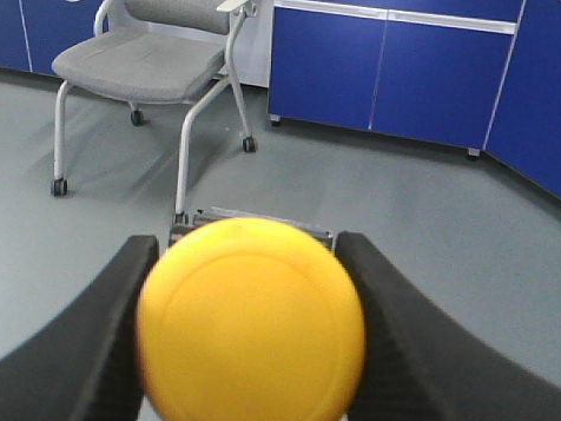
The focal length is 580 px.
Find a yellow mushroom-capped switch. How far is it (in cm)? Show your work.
Location: (250, 318)
Endpoints: (137, 326), (363, 326)
Size in the image = 363 - 137 = 226 px
Physical size ~ 3.7 cm
Distance from the camera = focal length * physical size / size in the image = 580 * 3.7 / 226 = 9.5 cm
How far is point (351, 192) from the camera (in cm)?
198.2
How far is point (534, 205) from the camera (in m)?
1.935
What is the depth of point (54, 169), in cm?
200.1
